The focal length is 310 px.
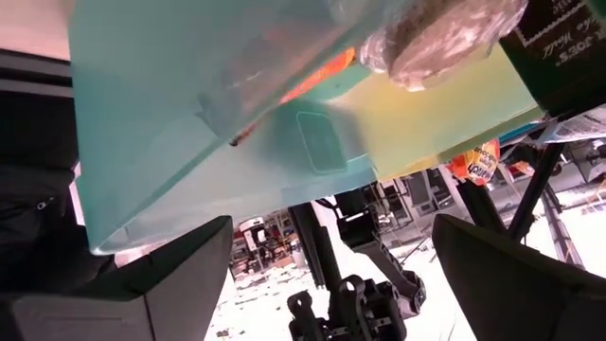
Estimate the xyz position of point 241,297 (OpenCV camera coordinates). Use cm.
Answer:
(-65.4, 127.2, 312.8)

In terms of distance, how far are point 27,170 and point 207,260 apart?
0.58 meters

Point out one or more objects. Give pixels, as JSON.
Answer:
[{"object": "clear-wrapped snack", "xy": [431, 34]}]

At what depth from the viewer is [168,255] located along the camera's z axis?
74mm

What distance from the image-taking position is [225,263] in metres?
0.10

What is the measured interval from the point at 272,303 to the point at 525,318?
3307 millimetres

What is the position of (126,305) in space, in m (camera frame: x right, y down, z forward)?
(-0.032, 0.023, 0.054)

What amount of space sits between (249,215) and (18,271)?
64.5 cm

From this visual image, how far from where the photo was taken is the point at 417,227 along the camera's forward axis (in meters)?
3.78

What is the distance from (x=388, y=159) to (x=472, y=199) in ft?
1.24

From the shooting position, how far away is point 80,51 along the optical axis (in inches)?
3.26

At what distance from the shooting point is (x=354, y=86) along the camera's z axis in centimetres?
22.5

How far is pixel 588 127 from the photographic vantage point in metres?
0.34

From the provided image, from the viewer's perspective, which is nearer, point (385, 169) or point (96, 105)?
point (96, 105)

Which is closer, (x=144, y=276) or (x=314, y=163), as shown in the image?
(x=144, y=276)

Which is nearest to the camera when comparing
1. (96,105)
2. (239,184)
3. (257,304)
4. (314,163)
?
(96,105)

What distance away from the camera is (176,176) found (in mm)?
57

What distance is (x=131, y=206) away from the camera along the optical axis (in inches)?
2.58
